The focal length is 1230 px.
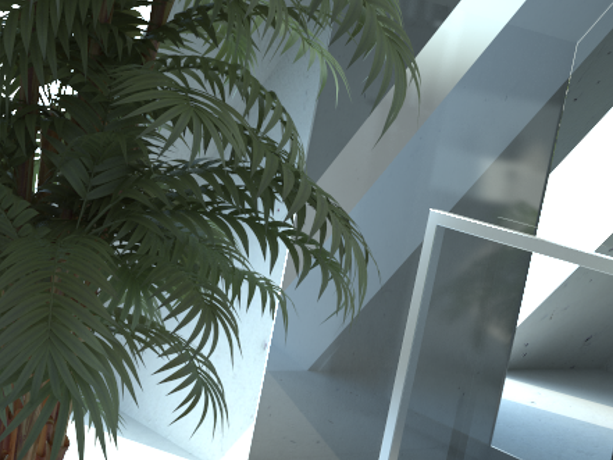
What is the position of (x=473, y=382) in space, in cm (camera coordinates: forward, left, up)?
(273, -37, -34)

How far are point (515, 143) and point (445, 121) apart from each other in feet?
0.71

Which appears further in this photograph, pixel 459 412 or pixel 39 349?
pixel 459 412

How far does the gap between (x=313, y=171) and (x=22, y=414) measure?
6.21ft

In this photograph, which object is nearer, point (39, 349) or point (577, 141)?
point (39, 349)

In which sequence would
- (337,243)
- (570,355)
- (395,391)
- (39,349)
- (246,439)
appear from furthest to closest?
1. (246,439)
2. (395,391)
3. (570,355)
4. (337,243)
5. (39,349)

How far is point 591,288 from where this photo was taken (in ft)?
8.25

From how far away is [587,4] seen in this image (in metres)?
2.57

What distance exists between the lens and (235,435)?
11.0ft

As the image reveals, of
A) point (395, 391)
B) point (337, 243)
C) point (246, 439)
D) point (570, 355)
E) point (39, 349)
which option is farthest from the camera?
point (246, 439)

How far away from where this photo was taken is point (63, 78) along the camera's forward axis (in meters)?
1.72

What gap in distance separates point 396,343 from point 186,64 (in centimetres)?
131

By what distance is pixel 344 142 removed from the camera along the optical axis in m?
3.10

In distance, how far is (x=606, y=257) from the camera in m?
2.34

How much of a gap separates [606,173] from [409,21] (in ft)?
2.28

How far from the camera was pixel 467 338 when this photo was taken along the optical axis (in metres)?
2.75

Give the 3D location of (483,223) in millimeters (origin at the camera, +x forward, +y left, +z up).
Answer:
(2579, -369, 15)

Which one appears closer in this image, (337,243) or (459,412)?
(337,243)

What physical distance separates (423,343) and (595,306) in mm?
482

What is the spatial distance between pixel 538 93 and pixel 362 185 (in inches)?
22.1

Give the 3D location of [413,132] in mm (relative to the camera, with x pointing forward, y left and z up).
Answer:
(2919, -254, 231)

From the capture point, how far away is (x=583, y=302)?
8.29ft

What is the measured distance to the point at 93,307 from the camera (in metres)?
1.41
